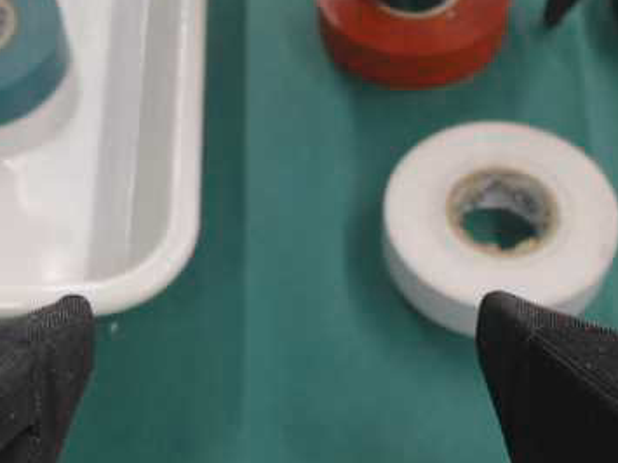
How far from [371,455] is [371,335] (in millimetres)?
42

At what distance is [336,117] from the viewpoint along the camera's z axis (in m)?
0.411

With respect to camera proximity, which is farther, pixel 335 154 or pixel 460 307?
pixel 335 154

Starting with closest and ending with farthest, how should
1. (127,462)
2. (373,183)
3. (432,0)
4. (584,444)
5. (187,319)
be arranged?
(584,444), (127,462), (187,319), (373,183), (432,0)

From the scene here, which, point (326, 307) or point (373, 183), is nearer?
point (326, 307)

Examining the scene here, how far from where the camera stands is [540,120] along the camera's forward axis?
0.411m

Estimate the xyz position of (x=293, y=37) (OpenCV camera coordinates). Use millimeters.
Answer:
(-6, -75, 434)

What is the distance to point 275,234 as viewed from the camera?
1.250ft

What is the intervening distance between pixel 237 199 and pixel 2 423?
0.264 m

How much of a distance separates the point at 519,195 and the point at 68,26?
0.617ft

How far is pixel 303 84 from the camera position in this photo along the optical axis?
42.0cm

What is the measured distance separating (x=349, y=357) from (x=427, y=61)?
0.117 metres

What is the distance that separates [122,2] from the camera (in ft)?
1.452

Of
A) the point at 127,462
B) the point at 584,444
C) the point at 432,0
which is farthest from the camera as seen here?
the point at 432,0

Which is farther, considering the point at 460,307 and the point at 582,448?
the point at 460,307

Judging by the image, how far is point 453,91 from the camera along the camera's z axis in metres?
0.418

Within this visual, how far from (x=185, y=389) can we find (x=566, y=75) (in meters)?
0.189

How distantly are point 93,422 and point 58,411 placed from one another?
196 millimetres

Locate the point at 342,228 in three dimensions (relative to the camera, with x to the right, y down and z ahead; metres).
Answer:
(0.011, -0.001, 0.383)

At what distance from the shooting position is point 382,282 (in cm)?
37.1

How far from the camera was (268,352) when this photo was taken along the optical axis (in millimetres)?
355

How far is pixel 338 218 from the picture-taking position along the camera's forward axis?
385 mm

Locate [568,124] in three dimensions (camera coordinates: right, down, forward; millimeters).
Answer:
(94, -39, 410)
